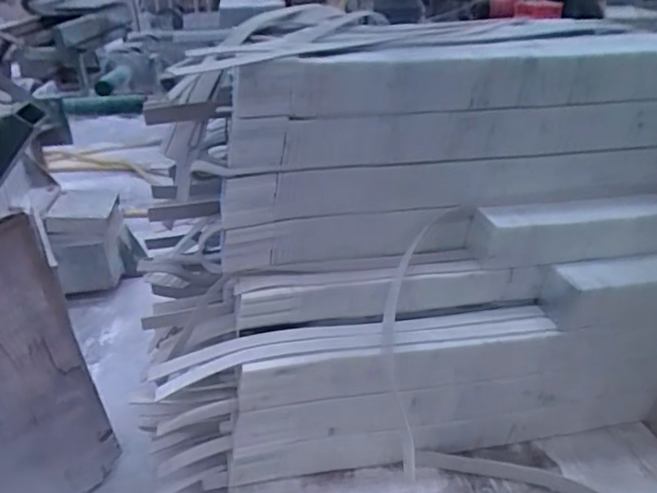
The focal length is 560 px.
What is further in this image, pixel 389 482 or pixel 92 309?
pixel 92 309

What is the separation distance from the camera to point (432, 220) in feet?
3.96

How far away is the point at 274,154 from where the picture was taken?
43.52 inches

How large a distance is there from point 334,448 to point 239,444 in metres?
0.21

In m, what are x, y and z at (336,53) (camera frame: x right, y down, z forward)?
(0.017, -0.391, 1.131)

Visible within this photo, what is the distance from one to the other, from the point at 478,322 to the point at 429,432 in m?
0.27

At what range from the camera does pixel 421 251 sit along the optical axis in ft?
4.08

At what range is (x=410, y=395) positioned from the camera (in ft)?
3.83

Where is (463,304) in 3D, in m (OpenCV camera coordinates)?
(0.295, 0.126, 1.211)

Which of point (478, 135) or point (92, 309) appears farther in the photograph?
point (92, 309)

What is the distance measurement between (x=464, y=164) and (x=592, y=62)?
322 millimetres

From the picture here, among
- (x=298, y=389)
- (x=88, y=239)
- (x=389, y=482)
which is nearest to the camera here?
(x=298, y=389)

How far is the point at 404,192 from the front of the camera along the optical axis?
1189 mm

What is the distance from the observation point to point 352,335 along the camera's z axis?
1.15 m

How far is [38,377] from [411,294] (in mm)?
914

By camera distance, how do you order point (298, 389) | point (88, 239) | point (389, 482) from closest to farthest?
point (298, 389) → point (389, 482) → point (88, 239)

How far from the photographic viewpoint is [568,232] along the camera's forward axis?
1.18 meters

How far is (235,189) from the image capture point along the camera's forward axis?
113.8 centimetres

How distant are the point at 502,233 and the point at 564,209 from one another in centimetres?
15.8

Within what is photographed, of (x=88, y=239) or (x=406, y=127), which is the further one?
(x=88, y=239)

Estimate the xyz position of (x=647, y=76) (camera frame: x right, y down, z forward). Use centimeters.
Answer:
(67.2, -35.7, 116.0)

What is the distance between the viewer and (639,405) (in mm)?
1309

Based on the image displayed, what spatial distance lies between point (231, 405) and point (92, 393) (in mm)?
543
